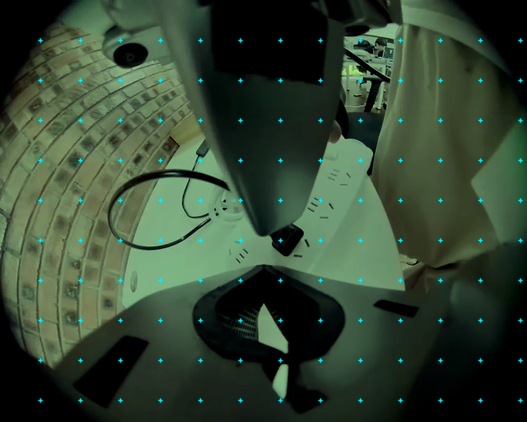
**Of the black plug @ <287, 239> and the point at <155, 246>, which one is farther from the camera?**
The point at <155, 246>.

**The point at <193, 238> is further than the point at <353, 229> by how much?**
2.8 inches.

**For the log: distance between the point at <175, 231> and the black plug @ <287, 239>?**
9.1 inches.

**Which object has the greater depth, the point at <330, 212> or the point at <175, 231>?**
The point at <175, 231>.

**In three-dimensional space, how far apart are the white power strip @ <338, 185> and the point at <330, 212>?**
1.2 inches.

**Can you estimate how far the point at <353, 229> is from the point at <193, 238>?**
9.1 inches.

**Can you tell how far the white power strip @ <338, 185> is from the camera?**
4.5 inches.

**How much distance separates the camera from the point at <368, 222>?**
4.6 inches.

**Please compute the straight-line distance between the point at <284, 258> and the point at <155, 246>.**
11.6 inches.

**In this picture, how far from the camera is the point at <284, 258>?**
4.1 inches.

